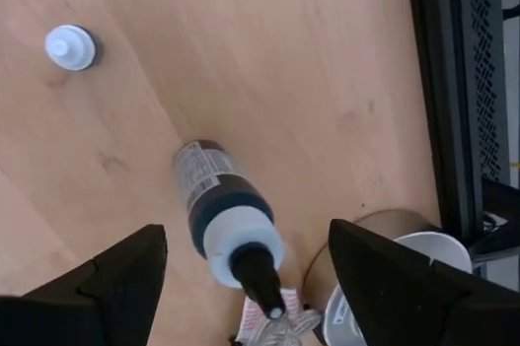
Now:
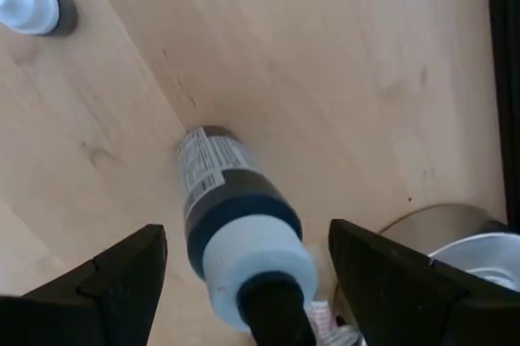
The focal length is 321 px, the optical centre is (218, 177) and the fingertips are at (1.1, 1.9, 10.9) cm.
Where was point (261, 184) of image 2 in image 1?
[246, 186]
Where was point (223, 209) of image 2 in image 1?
[218, 203]
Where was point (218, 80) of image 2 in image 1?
[210, 104]
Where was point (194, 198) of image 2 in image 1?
[196, 195]
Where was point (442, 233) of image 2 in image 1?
[388, 232]
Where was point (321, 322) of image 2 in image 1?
[291, 308]
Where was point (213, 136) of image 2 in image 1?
[206, 149]
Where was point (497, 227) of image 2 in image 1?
[432, 228]
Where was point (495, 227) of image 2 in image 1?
[430, 228]
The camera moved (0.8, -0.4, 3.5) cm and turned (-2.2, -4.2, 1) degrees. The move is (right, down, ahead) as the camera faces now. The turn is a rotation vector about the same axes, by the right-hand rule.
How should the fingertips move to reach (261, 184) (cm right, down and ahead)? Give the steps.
In image 1: (246, 186)
Lens distortion: small
Corrected for the turn = (246, 186) rotated by (2.2, 4.2, -1) degrees = (270, 173)
Disparity in y = 173 - 184 = -11 px
Pixels from centre = 173 - 177 = -4 px
Depth = (focal length · move down - pixels from centre · move ahead) / disparity = (321 · (-0.4) - (-4) · 3.5) / (-11) = (-128.4 - (-14)) / (-11) = -114.4 / (-11) = 10.4 cm
Right of the camera = (x - centre x) · depth / focal length = (261 - 218) · 10.4 / 321 = 1.4 cm
Down from the camera = (y - centre y) · depth / focal length = (184 - 177) · 10.4 / 321 = 0.2 cm
From the fingertips = (right, down, depth) - fingertips = (1.4, 0.2, 10.4) - (1.1, 1.9, 10.9) = (0.3, -1.7, -0.5) cm
Between the fingers? maybe
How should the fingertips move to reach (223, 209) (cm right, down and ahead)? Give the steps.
In image 1: (218, 203)
Lens distortion: small
Corrected for the turn = (218, 203) rotated by (2.2, 4.2, -1) degrees = (242, 190)
Disparity in x = 242 - 223 = 19 px
Pixels from centre = 242 - 218 = 24 px
Depth = (focal length · move right - pixels from centre · move ahead) / disparity = (321 · 0.8 - 24 · 3.5) / 19 = (256.8 - 84) / 19 = 172.8 / 19 = 9.1 cm
Right of the camera = (x - centre x) · depth / focal length = (223 - 218) · 9.1 / 321 = 0.1 cm
Down from the camera = (y - centre y) · depth / focal length = (209 - 177) · 9.1 / 321 = 0.9 cm
From the fingertips = (right, down, depth) - fingertips = (0.1, 0.9, 9.1) - (1.1, 1.9, 10.9) = (-1.0, -1.0, -1.8) cm
Between the fingers? maybe
